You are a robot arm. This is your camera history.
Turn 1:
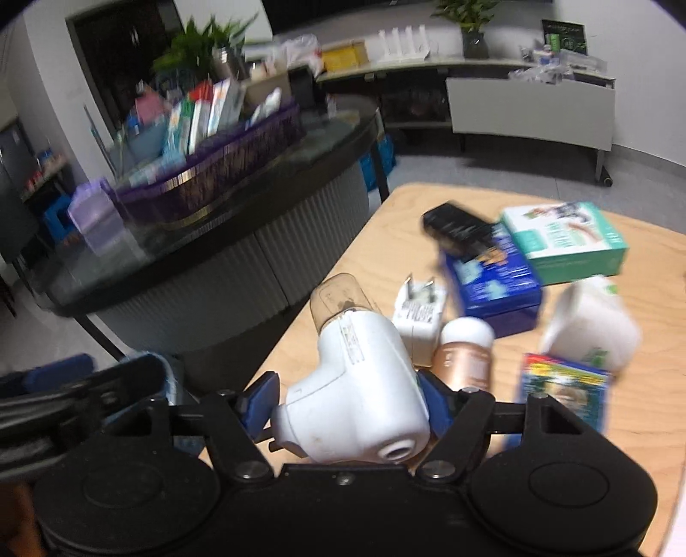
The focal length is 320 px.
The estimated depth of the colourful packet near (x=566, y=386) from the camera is 13.9 centimeters.
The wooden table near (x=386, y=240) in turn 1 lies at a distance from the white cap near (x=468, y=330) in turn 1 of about 16.0 centimeters.
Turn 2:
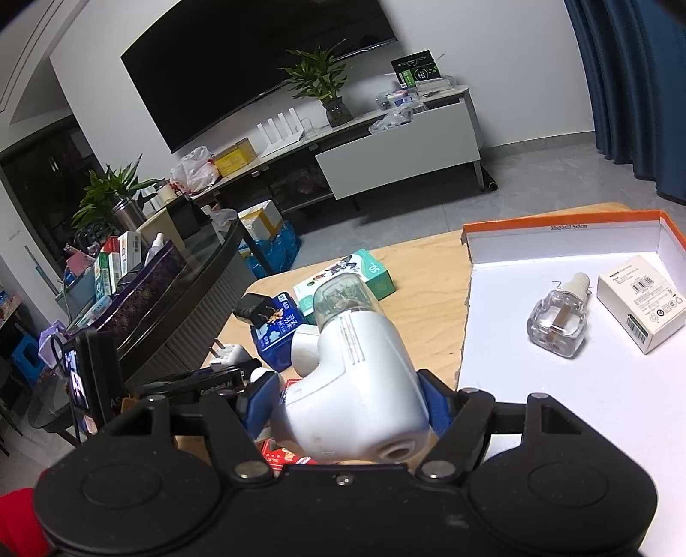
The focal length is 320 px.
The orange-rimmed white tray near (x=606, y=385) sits 16.5 centimeters from the camera.
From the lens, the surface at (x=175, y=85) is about 132.9 centimeters away.
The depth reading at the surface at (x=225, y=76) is 129.1 centimeters.
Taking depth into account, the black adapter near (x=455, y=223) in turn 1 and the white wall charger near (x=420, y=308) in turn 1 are 7.6 centimeters apart.
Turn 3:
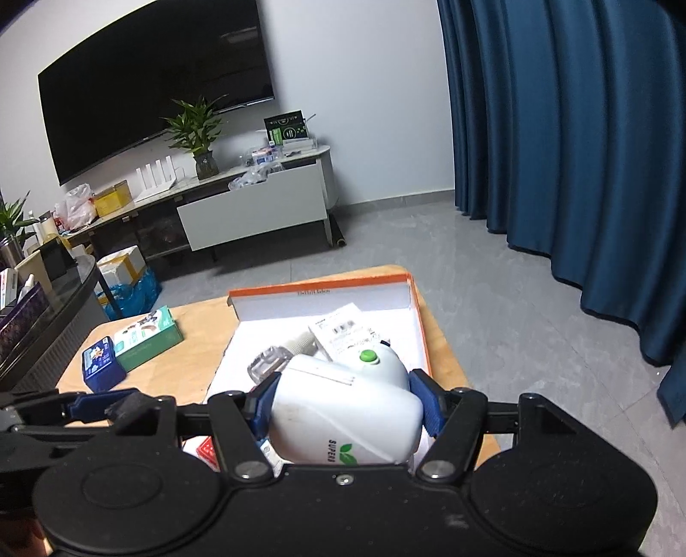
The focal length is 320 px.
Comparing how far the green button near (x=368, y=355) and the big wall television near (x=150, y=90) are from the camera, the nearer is the green button.
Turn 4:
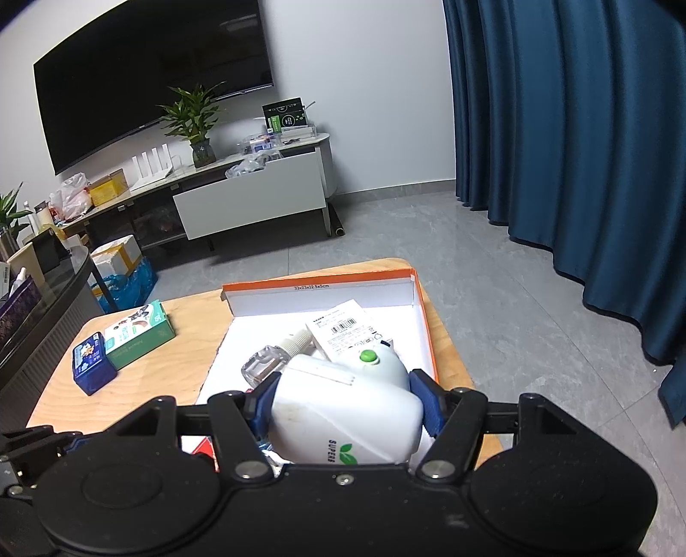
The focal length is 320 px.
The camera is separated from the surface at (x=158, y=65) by 106.2 centimeters.
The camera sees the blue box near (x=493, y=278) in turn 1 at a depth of 19.3 centimeters.
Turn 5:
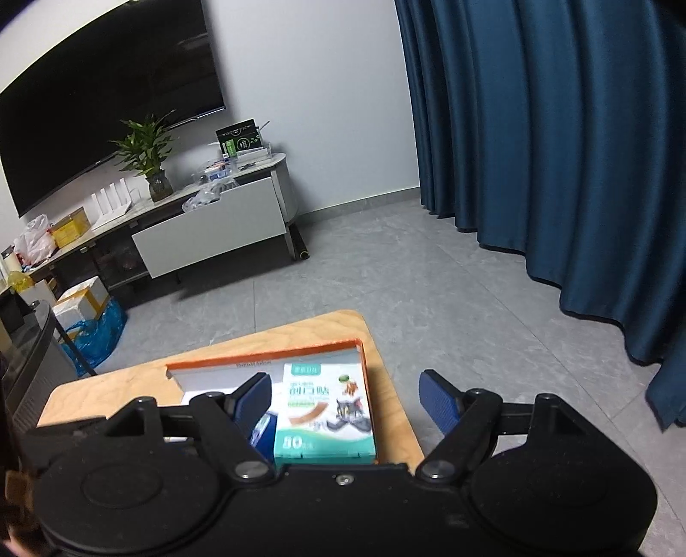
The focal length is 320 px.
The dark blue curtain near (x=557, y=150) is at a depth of 71.7 centimeters.
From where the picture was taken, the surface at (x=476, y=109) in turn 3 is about 121.4 centimeters away.
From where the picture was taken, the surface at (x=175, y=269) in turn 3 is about 160.4 centimeters away.
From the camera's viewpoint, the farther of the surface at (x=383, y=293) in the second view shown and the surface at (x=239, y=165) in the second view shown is the surface at (x=239, y=165) in the second view shown.
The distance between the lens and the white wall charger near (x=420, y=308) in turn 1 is 18.0 centimeters.
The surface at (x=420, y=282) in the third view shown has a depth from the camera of 115.1 centimeters.
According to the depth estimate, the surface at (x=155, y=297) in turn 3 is 135.3 centimeters from the camera.
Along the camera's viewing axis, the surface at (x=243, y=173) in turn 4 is 113.8 centimeters out.
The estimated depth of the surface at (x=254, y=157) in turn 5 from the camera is 129.0 centimeters.
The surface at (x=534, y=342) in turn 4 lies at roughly 78.4 centimeters from the camera.
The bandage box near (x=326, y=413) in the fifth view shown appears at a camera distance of 23.2 centimeters.
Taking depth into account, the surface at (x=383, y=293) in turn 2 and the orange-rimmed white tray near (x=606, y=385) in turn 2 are 24.3 centimeters apart.
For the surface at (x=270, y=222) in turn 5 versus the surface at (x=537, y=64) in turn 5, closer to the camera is the surface at (x=537, y=64) in turn 5.
